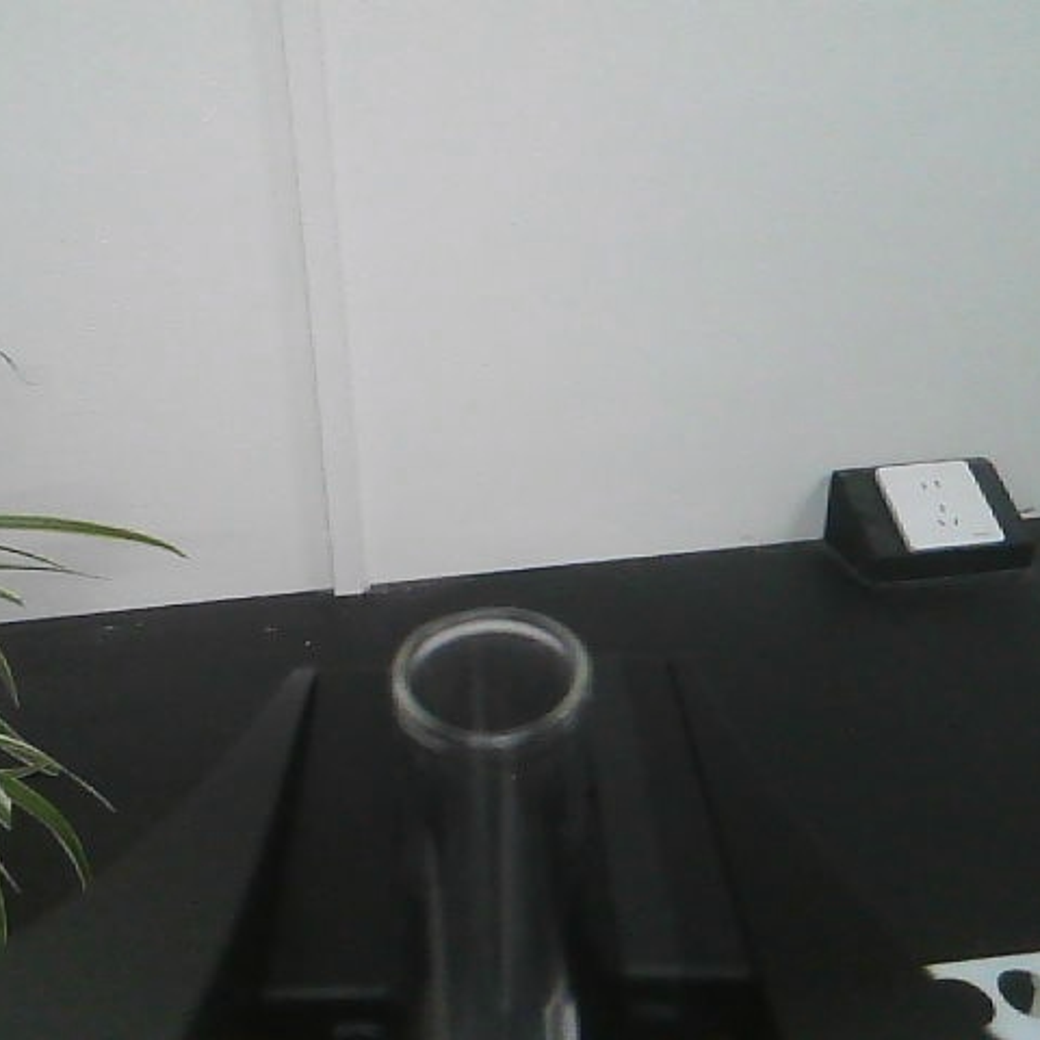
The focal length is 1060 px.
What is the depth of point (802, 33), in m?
0.804
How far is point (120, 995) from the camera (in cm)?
6.5
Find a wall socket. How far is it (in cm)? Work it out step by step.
Pixel: (937, 503)
Edge pixels: (892, 510), (987, 500)
Span in pixels = sqrt((987 - 892)**2 + (510 - 500)**2) = 96 px
True span ~ 8.5 cm
Distance from the camera = focal length * true span / span in pixels = 1060 * 8.5 / 96 = 93.9 cm
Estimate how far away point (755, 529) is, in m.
0.960
